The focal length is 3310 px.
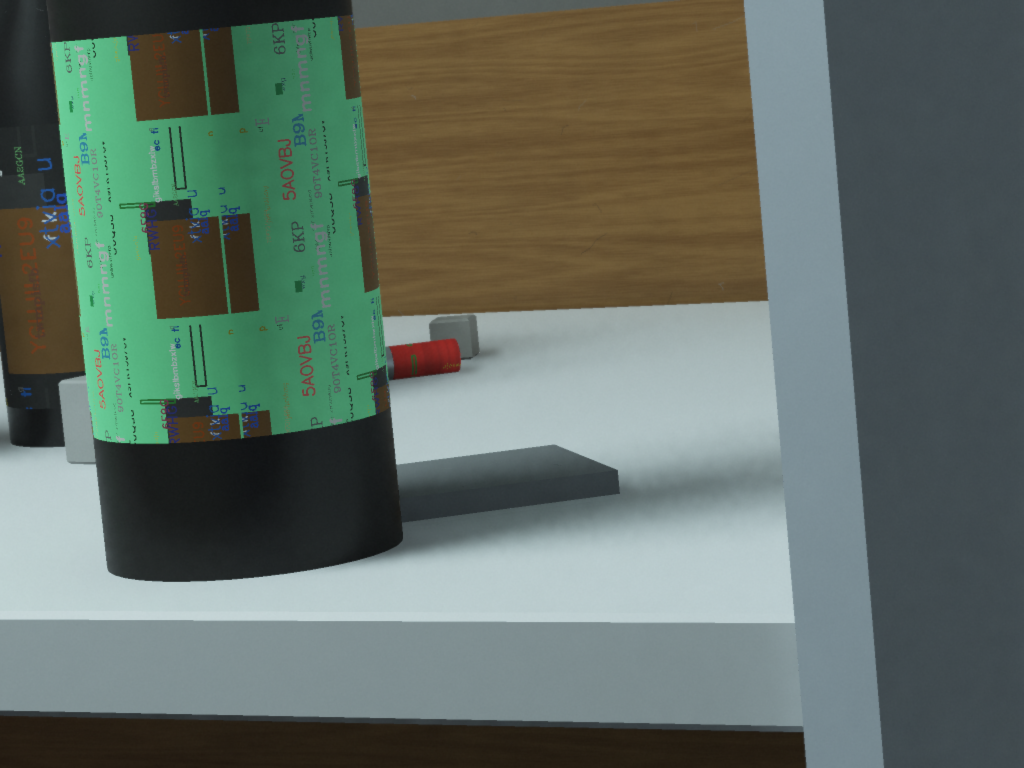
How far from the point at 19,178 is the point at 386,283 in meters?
0.43

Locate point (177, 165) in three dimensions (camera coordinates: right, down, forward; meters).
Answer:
(-0.093, -0.061, 0.924)

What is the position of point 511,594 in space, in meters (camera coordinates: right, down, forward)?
(0.000, 0.056, 0.876)

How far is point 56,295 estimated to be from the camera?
1.26 m

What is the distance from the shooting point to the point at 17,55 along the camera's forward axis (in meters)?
1.25

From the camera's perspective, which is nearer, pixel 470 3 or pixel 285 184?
pixel 285 184

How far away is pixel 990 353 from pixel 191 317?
22.3 cm

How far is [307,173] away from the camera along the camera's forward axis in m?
0.94

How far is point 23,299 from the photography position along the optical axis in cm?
126.4

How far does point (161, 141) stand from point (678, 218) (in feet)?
2.26

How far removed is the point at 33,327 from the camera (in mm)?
1263

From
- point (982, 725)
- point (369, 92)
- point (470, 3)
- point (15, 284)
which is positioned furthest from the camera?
point (470, 3)

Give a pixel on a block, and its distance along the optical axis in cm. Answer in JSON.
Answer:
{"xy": [458, 332], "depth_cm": 143.4}

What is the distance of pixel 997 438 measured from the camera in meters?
0.88

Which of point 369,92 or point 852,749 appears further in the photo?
point 369,92

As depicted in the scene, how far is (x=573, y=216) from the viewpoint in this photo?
1.61m

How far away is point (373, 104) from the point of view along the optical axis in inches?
65.04

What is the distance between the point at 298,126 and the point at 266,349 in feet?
0.21
